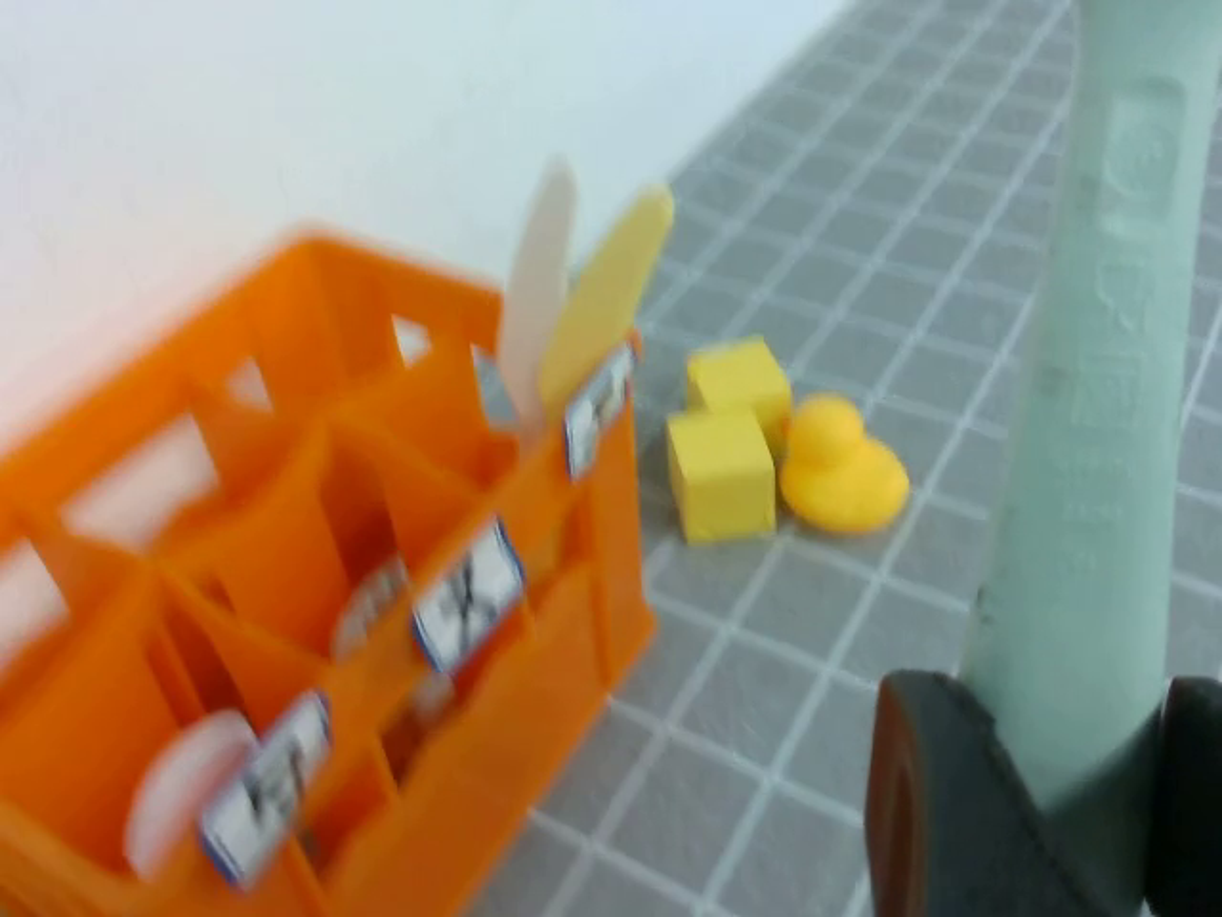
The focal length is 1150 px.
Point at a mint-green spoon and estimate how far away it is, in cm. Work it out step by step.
Pixel: (1066, 644)
Opposite edges: (1010, 438), (1177, 455)
Size in the image = √((1177 - 1010)² + (455 - 438)²) = 168 px
Actual size ≈ 1.5 cm
Distance = focal length · actual size / size in the image = 1150 · 1.5 / 168 = 10.3 cm
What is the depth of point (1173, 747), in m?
0.106
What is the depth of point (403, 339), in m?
0.382
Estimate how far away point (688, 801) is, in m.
0.385
